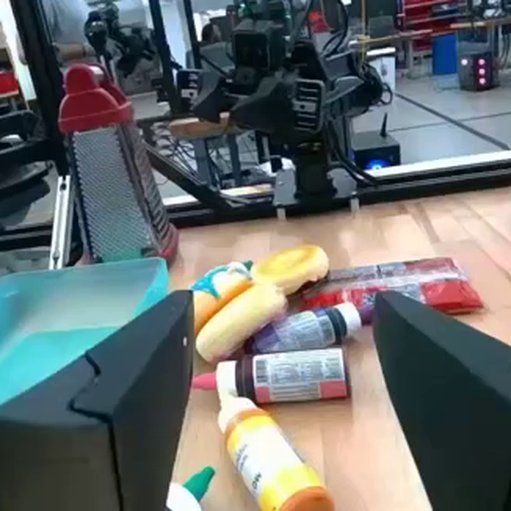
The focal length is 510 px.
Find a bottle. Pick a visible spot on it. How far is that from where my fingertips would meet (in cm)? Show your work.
Where the fingertips would meet: at (292, 312), depth ≈ 10.9 cm
Bottle: at (284, 485), depth ≈ 26.4 cm
Forward = object depth − fingertip depth = 26.4 − 10.9 = 15.5 cm
Right of the fingertips ≈ 1.1 cm
Down from the fingertips ≈ 11.7 cm
Distance = √(forward² + right² + down²) = √(15.5² + 1.1² + 11.7²) = 19.5 cm
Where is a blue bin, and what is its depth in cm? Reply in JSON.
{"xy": [41, 315], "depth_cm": 52.7}
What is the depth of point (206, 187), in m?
0.763
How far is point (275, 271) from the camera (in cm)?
46.1
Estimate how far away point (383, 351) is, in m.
0.101
